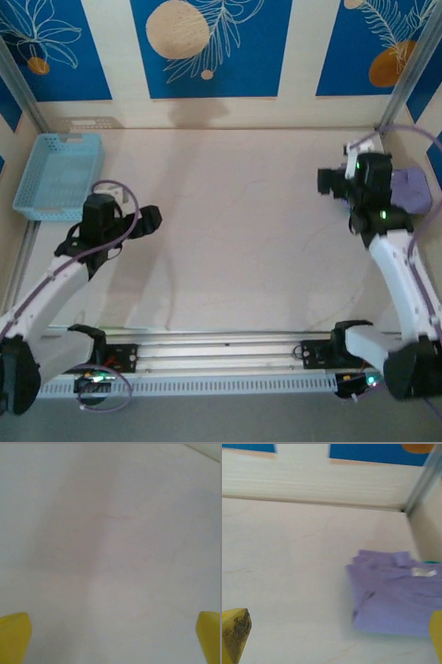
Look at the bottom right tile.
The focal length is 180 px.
Operator question: is the lavender t-shirt at [406, 597] to the gripper's left in this view? (yes/no)
No.
Quick one: depth of the lavender t-shirt at [406, 597]? Answer in mm. Roughly is fine.
301 mm.
